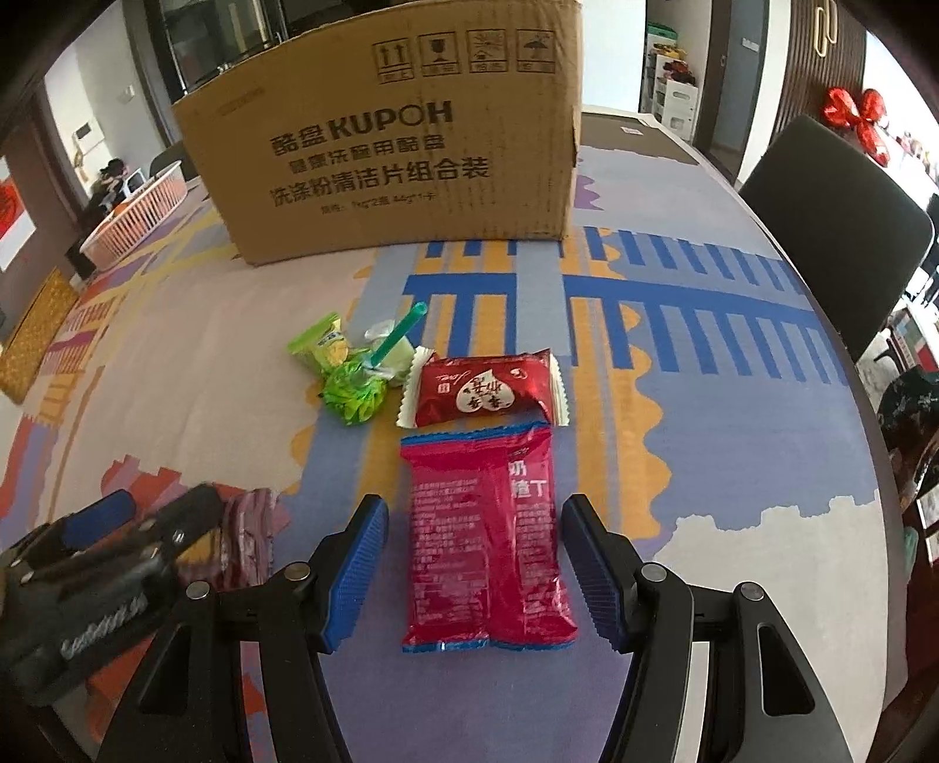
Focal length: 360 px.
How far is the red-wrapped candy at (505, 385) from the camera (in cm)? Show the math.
Real span ≈ 6.3 cm
Edge pixels: (405, 387), (563, 385)
Span in pixels = √((563 - 405)² + (387 - 385)²) = 158 px
Depth = focal length · real span / span in pixels = 360 · 6.3 / 158 = 14.4 cm
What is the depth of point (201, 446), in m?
0.15
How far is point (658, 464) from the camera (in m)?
0.13
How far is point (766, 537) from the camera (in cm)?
10.7
